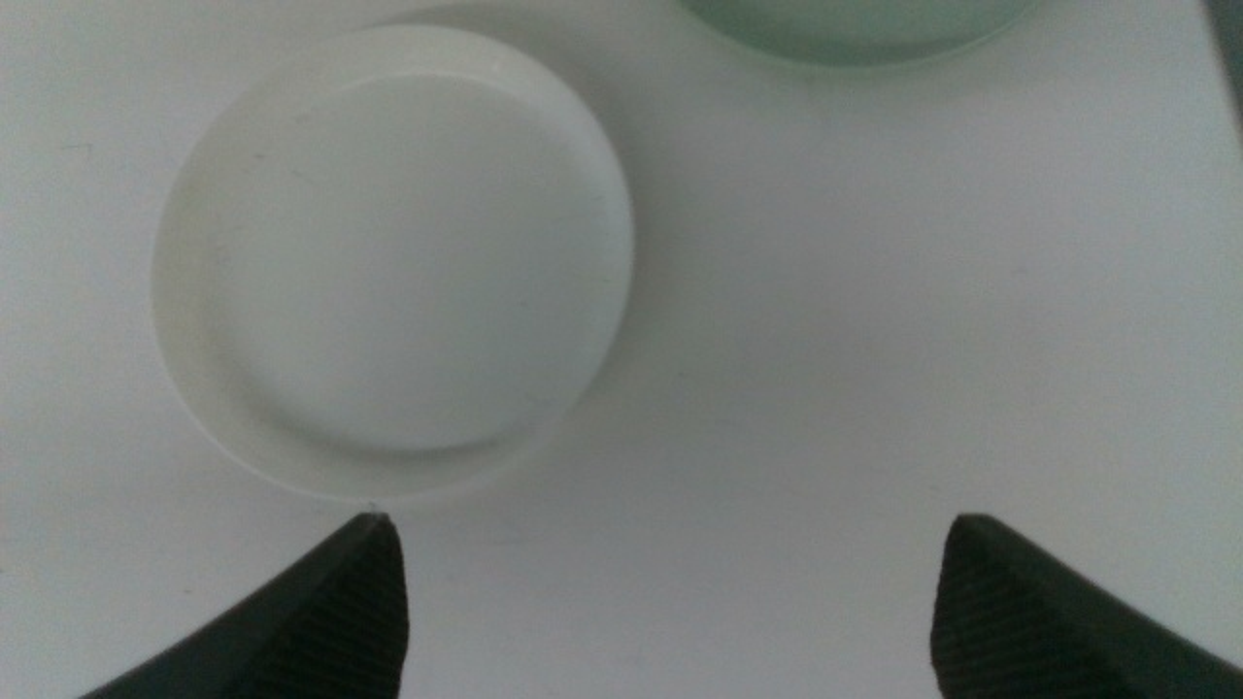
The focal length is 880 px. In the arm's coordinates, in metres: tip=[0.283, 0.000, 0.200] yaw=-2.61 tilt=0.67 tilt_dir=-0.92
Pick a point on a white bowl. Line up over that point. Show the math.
White bowl: at (399, 255)
Spot straight below the gripper: (691, 622)
Error right in the picture ≈ -0.112 m
Error up in the picture ≈ 0.138 m
Picture right, in the arm's axes = (cos(yaw), sin(yaw)) = (cos(-2.61), sin(-2.61)) = (-0.862, -0.507)
Picture up, in the arm's axes = (-sin(yaw), cos(yaw)) = (0.507, -0.862)
Move = error right × picture right + error up × picture up = -0.112 × (-0.862, -0.507) + 0.138 × (0.507, -0.862) = (0.167, -0.062) m
New position = tip + move = (0.283, 0.000) + (0.167, -0.062) = (0.450, -0.062) m
Distance to move = √(0.167² + (-0.062)²) = 0.178 m
Lined up before moving (within 0.02 m)? 0.178 ≥ 0.02, so no
